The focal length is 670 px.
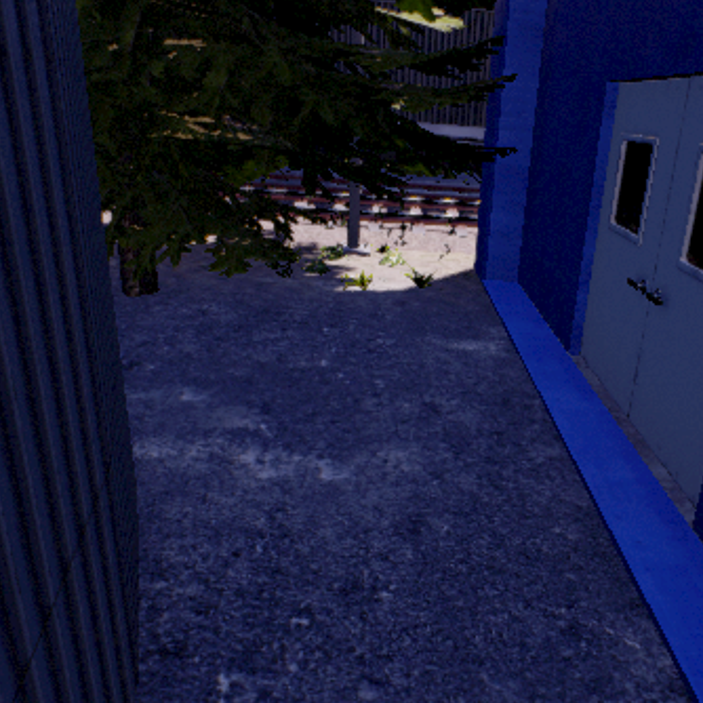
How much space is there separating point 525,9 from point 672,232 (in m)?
5.05

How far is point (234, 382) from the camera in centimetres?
584

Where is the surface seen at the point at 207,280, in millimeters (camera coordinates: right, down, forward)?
(-1725, -859, 8956)

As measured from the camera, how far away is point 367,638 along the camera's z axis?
3005mm

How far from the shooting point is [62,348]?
2055 mm

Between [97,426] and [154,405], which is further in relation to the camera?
[154,405]

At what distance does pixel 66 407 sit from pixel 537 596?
7.66 feet

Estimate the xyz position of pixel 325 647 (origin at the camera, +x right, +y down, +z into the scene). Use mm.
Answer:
(-99, 1311, 2969)

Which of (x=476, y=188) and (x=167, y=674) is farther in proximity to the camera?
(x=476, y=188)

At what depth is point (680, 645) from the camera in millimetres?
2804

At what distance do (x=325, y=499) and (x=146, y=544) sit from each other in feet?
3.26

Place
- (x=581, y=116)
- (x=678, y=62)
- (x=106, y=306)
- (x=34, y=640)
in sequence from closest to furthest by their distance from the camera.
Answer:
(x=34, y=640), (x=106, y=306), (x=678, y=62), (x=581, y=116)

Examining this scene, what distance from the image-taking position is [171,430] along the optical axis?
4.99 m

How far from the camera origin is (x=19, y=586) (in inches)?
64.9

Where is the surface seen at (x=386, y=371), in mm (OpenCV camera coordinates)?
(350, 193, 6106)

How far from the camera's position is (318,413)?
526 centimetres

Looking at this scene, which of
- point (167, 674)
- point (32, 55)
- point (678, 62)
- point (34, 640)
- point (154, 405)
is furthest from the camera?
point (154, 405)

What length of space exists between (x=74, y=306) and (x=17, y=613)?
92 centimetres

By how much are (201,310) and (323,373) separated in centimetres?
227

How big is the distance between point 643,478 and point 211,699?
2.93m

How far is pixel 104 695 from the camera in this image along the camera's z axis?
7.60 ft

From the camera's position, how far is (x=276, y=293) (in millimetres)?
8491

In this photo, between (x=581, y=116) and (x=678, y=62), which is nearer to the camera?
(x=678, y=62)
